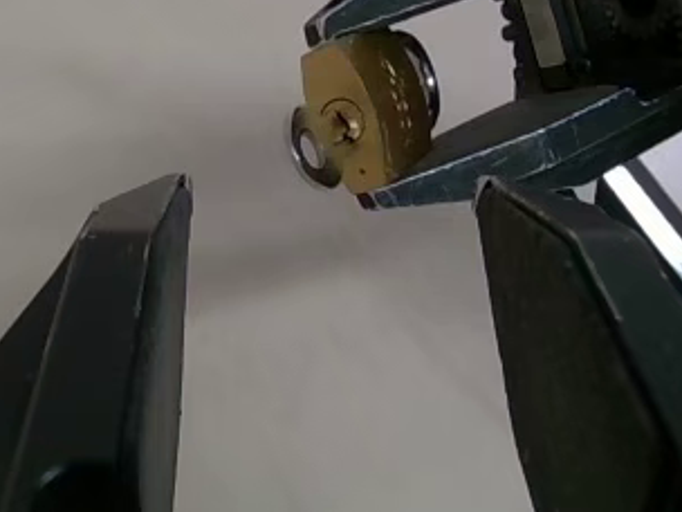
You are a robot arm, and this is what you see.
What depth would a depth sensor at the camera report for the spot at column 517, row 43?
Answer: 7.4 in
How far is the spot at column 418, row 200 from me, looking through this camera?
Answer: 5.6 in
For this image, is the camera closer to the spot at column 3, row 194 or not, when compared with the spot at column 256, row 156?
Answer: Yes
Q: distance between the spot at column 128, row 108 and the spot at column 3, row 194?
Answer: 2.4 in
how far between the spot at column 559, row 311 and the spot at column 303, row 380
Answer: 7.3 in
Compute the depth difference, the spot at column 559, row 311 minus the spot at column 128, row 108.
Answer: -7.4 in
